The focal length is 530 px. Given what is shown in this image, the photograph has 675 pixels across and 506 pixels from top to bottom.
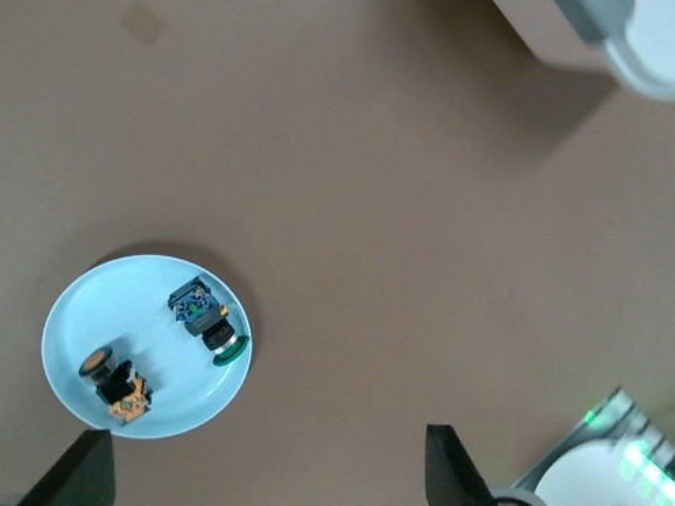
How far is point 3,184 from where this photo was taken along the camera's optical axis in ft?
1.36

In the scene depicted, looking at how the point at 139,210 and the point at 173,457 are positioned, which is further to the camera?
the point at 173,457

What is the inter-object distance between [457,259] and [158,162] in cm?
30.4

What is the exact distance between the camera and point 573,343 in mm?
613

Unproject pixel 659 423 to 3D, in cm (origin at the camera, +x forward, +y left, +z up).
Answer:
(68.5, -40.0, -21.2)

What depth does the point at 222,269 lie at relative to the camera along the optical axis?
485 millimetres

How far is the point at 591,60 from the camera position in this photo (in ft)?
1.30

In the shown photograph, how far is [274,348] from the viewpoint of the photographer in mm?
522

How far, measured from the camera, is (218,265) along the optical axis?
1.584 feet

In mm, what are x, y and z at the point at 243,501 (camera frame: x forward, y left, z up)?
(567, 102, -267)

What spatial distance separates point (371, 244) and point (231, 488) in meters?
0.30

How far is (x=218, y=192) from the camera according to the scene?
463 millimetres

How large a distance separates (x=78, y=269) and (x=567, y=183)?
480 millimetres

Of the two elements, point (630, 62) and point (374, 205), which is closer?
point (630, 62)

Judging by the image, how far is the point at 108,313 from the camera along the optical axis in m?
0.47

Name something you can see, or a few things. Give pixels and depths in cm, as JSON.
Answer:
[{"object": "teal-capped switch", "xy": [207, 321], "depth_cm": 46.4}, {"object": "blue plate", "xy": [85, 314], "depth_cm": 46.3}, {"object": "orange switch", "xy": [117, 386], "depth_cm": 46.3}]

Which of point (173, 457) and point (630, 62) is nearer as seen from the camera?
point (630, 62)

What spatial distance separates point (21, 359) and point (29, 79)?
24.6 cm
